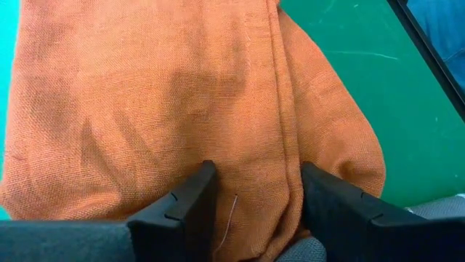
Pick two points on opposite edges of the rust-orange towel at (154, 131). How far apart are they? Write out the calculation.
Physical size ~ 16.1 cm
Edge pixels: (6, 131), (373, 131)
Size in the image = 373 - 6 = 367 px
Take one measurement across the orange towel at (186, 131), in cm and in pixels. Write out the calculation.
Physical size ~ 16.1 cm
Edge pixels: (7, 131), (373, 131)
Size in the image = 373 - 7 = 366 px
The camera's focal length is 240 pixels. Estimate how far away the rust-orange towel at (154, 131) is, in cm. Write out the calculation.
Depth = focal length * physical size / size in the image = 240 * 16.1 / 367 = 10.5 cm
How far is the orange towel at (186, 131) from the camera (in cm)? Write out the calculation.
Depth = focal length * physical size / size in the image = 240 * 16.1 / 366 = 10.6 cm
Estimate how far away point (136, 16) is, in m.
0.118
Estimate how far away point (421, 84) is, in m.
0.166
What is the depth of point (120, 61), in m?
0.109
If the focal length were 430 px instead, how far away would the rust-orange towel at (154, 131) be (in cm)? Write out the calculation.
Depth = focal length * physical size / size in the image = 430 * 16.1 / 367 = 18.9 cm
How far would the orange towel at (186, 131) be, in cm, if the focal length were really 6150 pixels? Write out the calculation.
Depth = focal length * physical size / size in the image = 6150 * 16.1 / 366 = 270.5 cm
